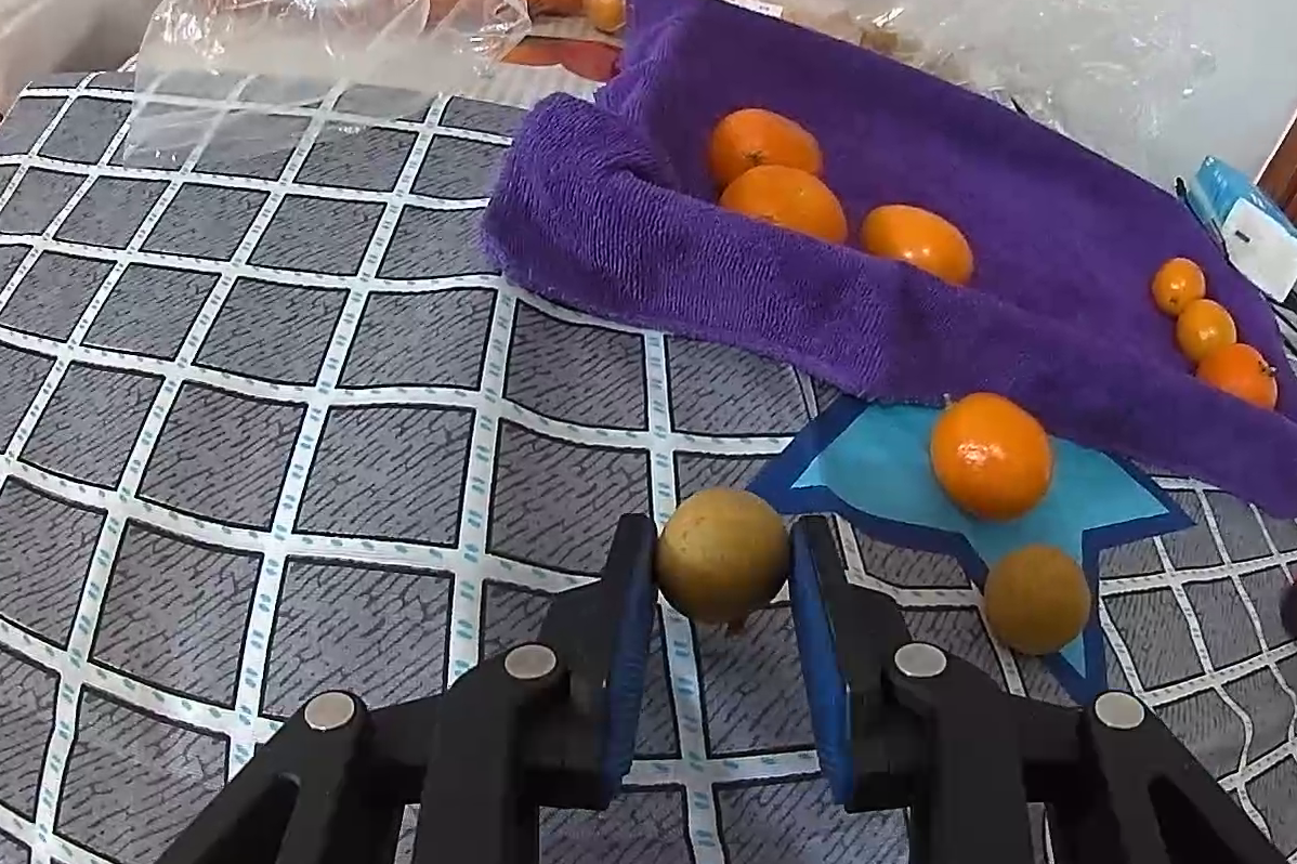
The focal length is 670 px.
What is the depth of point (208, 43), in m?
0.19
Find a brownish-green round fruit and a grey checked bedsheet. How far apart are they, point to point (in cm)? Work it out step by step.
Brownish-green round fruit: pixel (719, 557), depth ≈ 10.5 cm
Grey checked bedsheet: pixel (188, 435), depth ≈ 11.5 cm
Gap across the image ≈ 12.2 cm
Depth gap = 11.5 − 10.5 = 1.0 cm
Distance = √(gap across the image² + depth gap²) = √(12.2² + 1.0²) = 12.2 cm
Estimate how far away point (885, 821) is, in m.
0.10
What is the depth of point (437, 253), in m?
0.17
